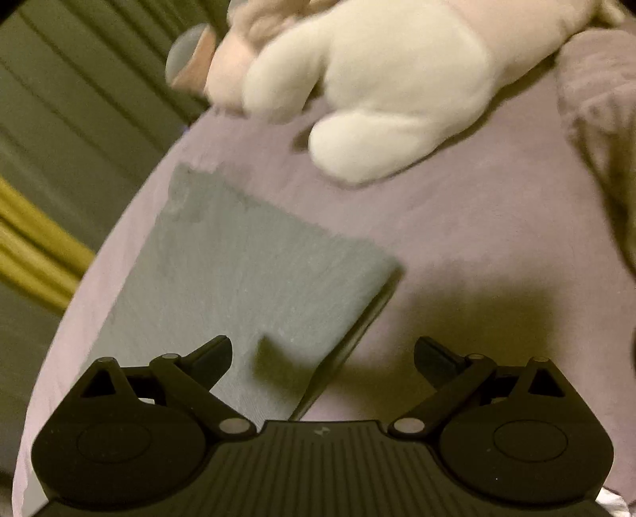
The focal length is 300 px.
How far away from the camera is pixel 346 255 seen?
0.587ft

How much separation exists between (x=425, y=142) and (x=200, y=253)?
20.5 centimetres

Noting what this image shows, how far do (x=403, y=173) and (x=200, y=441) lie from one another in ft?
0.644

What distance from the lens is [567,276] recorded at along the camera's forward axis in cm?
11.9

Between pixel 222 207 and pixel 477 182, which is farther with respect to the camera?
pixel 222 207

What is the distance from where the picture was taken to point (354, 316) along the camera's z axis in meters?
0.157

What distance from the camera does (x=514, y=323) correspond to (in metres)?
0.124

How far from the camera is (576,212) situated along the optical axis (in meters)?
0.127

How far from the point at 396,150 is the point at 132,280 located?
0.997ft

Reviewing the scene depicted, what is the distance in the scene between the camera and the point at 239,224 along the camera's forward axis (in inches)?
9.58

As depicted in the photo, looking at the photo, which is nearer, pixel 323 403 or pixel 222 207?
pixel 323 403

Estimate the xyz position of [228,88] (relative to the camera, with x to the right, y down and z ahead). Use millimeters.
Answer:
(-134, -257, 340)

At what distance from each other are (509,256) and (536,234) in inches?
0.91

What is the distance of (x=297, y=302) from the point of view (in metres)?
0.177

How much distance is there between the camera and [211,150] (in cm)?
36.6

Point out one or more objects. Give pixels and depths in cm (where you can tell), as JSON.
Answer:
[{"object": "sheet", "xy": [457, 247], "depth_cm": 15.5}, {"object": "rumpled blanket", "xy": [596, 111]}, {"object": "large white plush toy", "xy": [390, 92]}, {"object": "pants", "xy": [247, 271], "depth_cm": 21.0}]

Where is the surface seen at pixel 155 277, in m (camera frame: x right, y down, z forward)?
(-0.172, 0.005, 0.268)

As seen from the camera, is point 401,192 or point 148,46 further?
point 148,46
